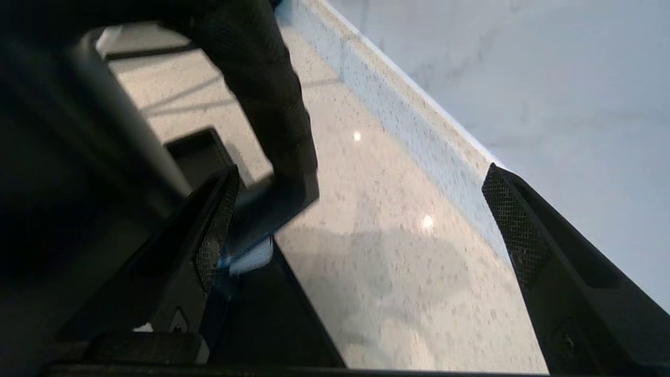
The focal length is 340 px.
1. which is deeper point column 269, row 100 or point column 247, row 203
Point column 247, row 203
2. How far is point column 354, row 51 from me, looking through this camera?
28.3 centimetres
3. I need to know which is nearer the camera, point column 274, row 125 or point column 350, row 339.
Point column 274, row 125
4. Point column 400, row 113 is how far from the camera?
26.2 centimetres
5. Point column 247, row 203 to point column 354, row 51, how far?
18.4 centimetres
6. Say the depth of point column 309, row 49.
33.9 centimetres
